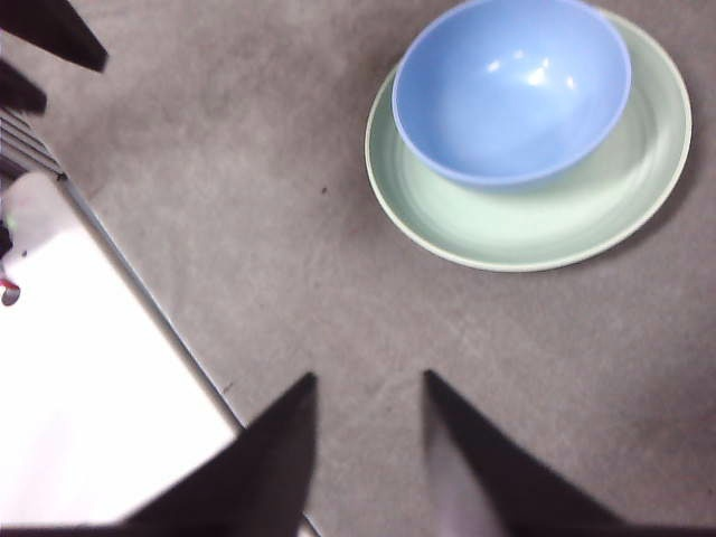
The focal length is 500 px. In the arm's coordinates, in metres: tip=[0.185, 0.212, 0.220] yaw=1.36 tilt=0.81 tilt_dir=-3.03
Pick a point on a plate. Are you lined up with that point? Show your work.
Plate: pixel (537, 224)
Spot straight below the gripper: (469, 440)
Gap right in the image ≈ 0.053 m
Gap up in the image ≈ 0.127 m
Image right, in the arm's axes = (cos(yaw), sin(yaw)) = (cos(1.36), sin(1.36)) = (0.209, 0.978)
Image up, in the arm's axes = (-sin(yaw), cos(yaw)) = (-0.978, 0.209)
Move = gap right · image right + gap up · image up = 0.053 · (0.209, 0.978) + 0.127 · (-0.978, 0.209) = (-0.113, 0.078) m
Target = tip + move = (0.185, 0.212) + (-0.113, 0.078) = (0.072, 0.290) m
Length of the move = √((-0.113)² + 0.078²) = 0.137 m
Lined up (within 0.02 m)? 0.137 ≥ 0.02, so no
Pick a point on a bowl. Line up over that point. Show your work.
Bowl: pixel (511, 91)
Spot straight below the gripper: (469, 440)
Gap right in the image ≈ 0.046 m
Gap up in the image ≈ 0.230 m
Image right, in the arm's axes = (cos(yaw), sin(yaw)) = (cos(1.36), sin(1.36)) = (0.209, 0.978)
Image up, in the arm's axes = (-sin(yaw), cos(yaw)) = (-0.978, 0.209)
Move = gap right · image right + gap up · image up = 0.046 · (0.209, 0.978) + 0.230 · (-0.978, 0.209) = (-0.215, 0.093) m
Target = tip + move = (0.185, 0.212) + (-0.215, 0.093) = (-0.030, 0.305) m
Length of the move = √((-0.215)² + 0.093²) = 0.234 m
Lined up already (within 0.02 m)? 0.234 ≥ 0.02, so no
